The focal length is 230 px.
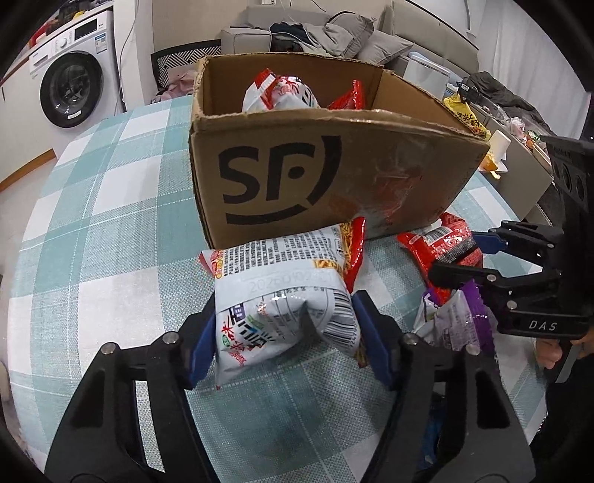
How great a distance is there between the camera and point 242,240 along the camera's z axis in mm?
128

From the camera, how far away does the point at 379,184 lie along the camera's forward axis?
119 mm

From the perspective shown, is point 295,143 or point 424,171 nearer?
point 295,143

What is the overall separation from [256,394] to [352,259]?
0.305ft

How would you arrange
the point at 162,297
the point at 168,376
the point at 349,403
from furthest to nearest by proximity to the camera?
the point at 162,297 → the point at 349,403 → the point at 168,376

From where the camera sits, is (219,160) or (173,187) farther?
(173,187)

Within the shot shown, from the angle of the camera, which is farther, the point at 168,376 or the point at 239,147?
the point at 239,147

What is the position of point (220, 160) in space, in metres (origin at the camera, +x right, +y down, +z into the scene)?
(-0.027, -0.028, 0.081)

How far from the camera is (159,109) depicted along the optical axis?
0.309 m

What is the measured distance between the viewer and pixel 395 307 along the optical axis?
0.484 ft

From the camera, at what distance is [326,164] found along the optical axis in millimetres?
98

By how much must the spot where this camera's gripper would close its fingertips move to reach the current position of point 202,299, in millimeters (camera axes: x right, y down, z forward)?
(-58, 8, 7)

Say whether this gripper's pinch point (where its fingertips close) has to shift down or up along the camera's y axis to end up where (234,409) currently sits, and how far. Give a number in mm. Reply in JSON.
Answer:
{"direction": "down", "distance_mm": 65}

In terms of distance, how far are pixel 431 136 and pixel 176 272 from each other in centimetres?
18.1

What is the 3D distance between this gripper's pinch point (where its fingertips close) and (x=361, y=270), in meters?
0.063

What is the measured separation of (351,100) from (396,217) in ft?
0.372

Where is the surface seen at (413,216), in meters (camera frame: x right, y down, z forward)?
(0.099, -0.014, 0.165)

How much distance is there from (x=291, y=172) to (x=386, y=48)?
70.41 inches

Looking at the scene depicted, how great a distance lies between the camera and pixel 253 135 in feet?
0.251

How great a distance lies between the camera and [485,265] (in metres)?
0.182

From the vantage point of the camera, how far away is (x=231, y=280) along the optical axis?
0.089m

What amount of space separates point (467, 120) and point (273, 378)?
983mm

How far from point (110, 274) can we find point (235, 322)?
0.132 m

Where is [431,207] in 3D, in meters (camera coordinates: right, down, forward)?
(0.116, -0.021, 0.163)

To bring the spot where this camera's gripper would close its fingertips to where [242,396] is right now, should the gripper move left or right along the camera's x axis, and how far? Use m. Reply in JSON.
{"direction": "left", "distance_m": 0.027}

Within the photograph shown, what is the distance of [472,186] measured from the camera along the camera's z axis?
281 millimetres

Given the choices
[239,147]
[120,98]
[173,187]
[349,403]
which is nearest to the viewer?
[239,147]
